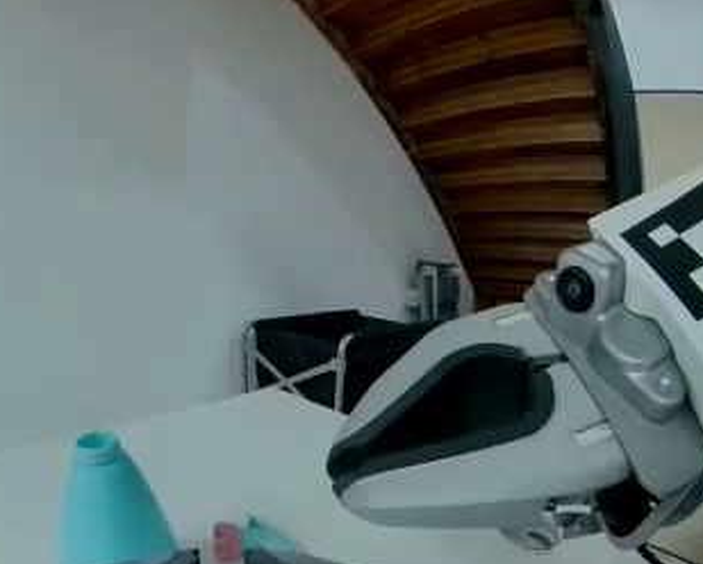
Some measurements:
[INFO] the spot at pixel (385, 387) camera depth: 15 centimeters
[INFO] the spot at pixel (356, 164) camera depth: 204 centimeters
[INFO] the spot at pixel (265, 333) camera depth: 132 centimeters
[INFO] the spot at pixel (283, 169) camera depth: 160 centimeters
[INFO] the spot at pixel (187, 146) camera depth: 122 centimeters
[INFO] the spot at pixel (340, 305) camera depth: 192 centimeters
